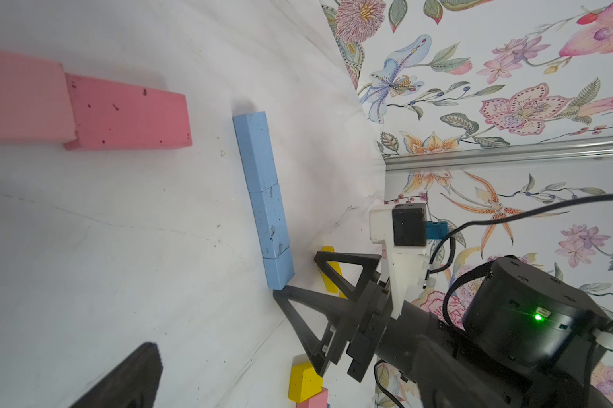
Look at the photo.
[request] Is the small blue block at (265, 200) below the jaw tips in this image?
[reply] no
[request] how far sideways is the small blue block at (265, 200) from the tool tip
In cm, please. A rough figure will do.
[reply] left: 2
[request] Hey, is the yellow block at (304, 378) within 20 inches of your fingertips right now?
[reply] yes
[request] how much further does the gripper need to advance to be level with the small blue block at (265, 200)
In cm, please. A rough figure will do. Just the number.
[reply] 14
